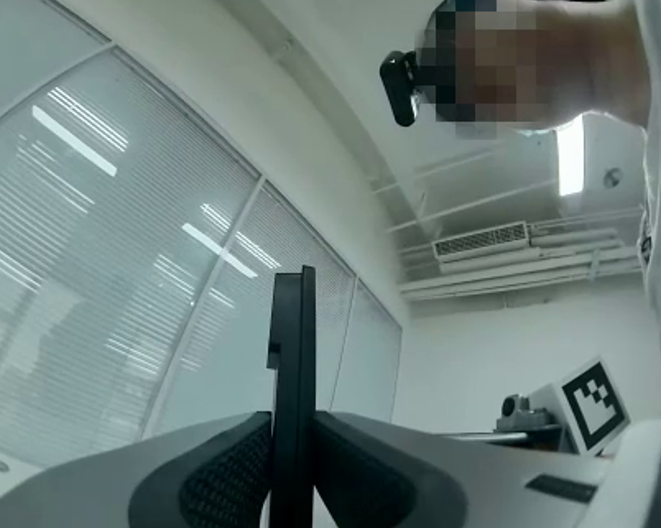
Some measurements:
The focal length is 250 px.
Question: What depth does the camera see the spot at x=439, y=293 at?
a) 5.86 m b) 2.67 m
Answer: b)

Question: Compute the depth of the spot at x=268, y=264 in camera coordinates.
a) 0.64 m b) 2.70 m c) 1.31 m
Answer: c)

Question: Looking at this photo, what's the depth of the spot at x=425, y=346?
a) 1.17 m b) 0.78 m c) 2.61 m d) 1.75 m
Answer: c)

Question: ok so the spot at x=365, y=254 and the spot at x=323, y=180, which one is further away from the camera in this shot
a) the spot at x=365, y=254 b) the spot at x=323, y=180
Answer: a)

Question: What's the depth to the spot at x=508, y=186?
a) 2.17 m b) 6.34 m c) 3.71 m d) 10.84 m
Answer: a)

Question: Not the pixel distance, the real one: how far is the spot at x=268, y=264 from the spot at x=425, y=346?
a) 3.72 m b) 2.10 m
Answer: b)

Question: How far does the spot at x=426, y=208 sit from the spot at x=439, y=293?
a) 1.88 m b) 0.92 m c) 3.85 m d) 0.45 m
Answer: b)

